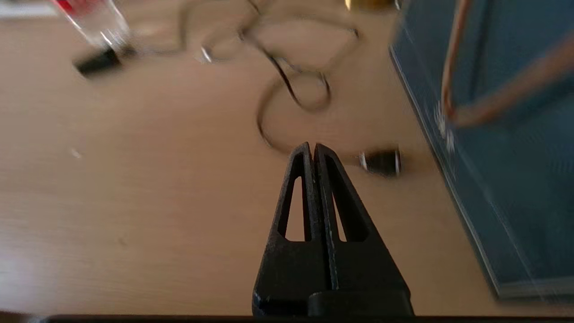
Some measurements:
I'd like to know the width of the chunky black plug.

2.9 cm.

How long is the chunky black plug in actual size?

4.1 cm.

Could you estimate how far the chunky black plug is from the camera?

30.7 cm.

